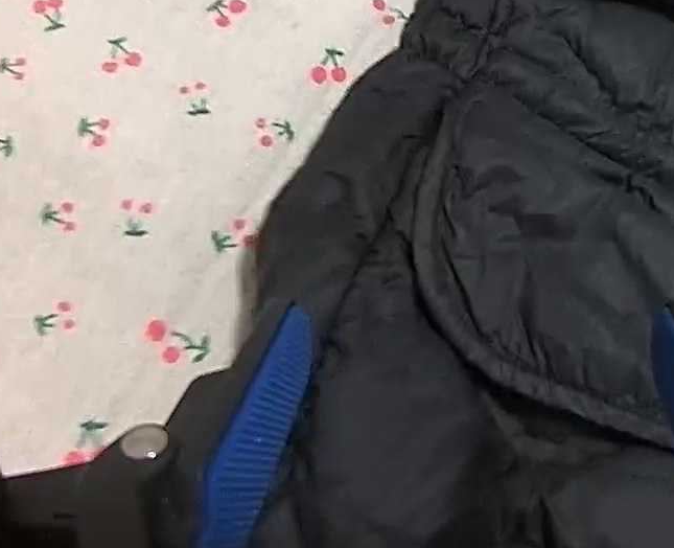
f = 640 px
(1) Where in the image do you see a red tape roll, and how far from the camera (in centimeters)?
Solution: Not in frame.
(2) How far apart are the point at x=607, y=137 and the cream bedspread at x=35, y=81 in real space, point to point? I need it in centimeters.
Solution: 20.0 cm.
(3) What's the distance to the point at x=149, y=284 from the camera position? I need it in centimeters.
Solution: 18.4 cm.
